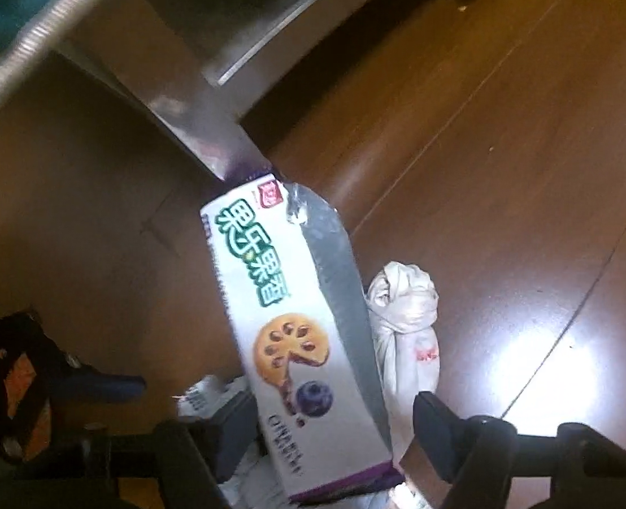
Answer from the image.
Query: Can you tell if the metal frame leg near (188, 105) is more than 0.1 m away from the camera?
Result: Yes.
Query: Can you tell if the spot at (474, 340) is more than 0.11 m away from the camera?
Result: Yes.
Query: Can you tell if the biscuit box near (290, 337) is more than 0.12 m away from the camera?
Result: Yes.
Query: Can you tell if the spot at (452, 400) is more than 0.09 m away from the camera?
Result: Yes.
